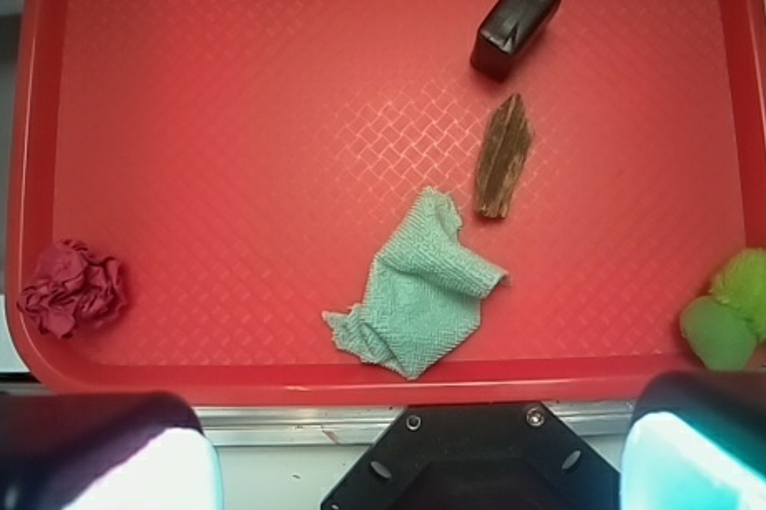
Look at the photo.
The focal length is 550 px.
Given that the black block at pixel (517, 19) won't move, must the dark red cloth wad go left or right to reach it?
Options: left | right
right
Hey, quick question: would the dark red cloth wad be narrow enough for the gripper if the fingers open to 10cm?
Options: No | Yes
Yes
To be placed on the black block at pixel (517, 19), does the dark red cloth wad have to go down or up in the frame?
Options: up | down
up
